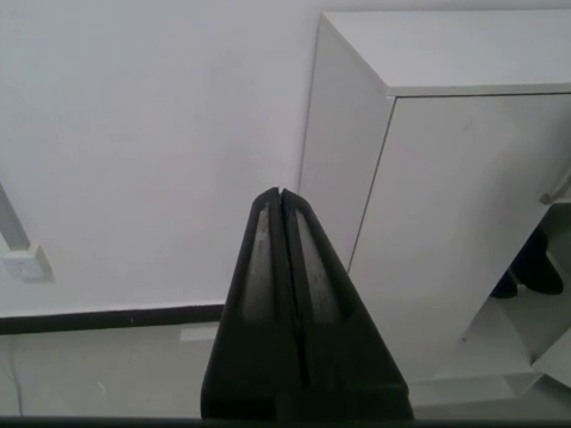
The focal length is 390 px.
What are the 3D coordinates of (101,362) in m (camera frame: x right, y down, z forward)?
(-0.447, 0.361, 0.907)

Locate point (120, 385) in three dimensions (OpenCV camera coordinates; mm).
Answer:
(-387, 404, 879)

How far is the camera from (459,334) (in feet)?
2.406

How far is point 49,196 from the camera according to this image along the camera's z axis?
0.688 m

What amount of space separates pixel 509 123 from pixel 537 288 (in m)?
0.473

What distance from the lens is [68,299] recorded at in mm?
876

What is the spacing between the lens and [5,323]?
88.7cm

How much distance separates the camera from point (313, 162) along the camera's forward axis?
0.642m

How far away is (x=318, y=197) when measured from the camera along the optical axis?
62.1 cm

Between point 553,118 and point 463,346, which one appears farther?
point 463,346

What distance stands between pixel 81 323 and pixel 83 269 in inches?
7.77

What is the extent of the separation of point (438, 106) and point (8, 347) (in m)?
1.067

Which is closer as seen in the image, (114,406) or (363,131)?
(363,131)

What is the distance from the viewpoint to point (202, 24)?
552 mm

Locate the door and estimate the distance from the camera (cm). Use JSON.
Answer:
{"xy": [464, 225], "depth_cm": 50.9}

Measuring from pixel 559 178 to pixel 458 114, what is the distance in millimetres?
191

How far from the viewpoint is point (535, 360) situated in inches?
34.11

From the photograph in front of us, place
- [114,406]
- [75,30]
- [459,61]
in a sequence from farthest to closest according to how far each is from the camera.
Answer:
[114,406]
[75,30]
[459,61]
